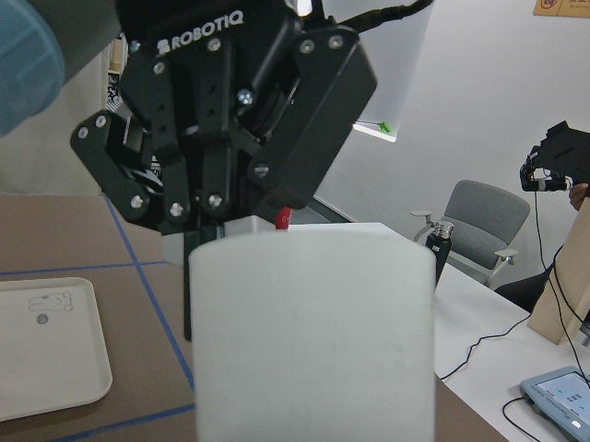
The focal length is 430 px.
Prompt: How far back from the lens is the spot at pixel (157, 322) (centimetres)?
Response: 73.0cm

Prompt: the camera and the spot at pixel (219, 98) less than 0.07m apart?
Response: no

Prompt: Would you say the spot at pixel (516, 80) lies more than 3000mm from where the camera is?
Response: no

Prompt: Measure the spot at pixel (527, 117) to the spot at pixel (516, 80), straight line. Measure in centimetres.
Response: 23.9cm

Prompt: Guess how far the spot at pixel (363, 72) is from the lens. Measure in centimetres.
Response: 16.0cm

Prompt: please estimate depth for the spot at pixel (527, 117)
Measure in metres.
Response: 2.483m

